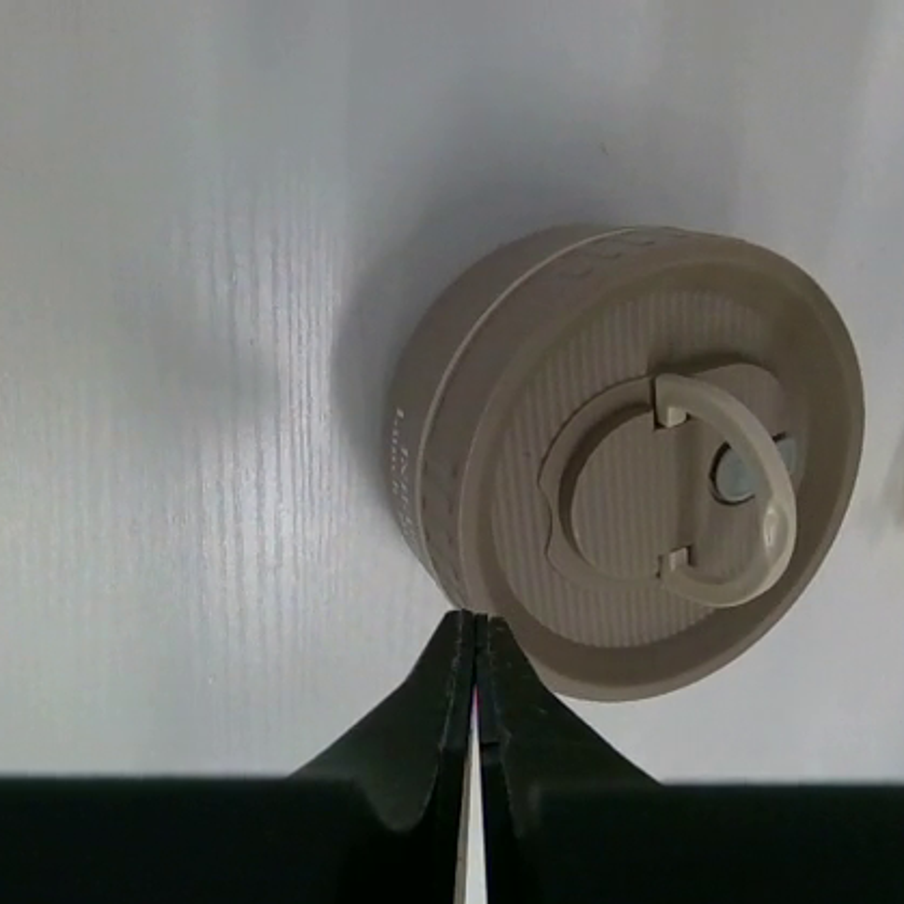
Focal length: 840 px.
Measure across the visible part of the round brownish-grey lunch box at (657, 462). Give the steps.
Physical size ≈ 12.0 cm
Edges: (452, 285), (803, 588)
Size in the image = √((803 − 452)² + (588 − 285)²) = 464 px
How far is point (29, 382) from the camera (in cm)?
18.9
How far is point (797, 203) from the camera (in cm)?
25.7
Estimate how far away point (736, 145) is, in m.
0.241
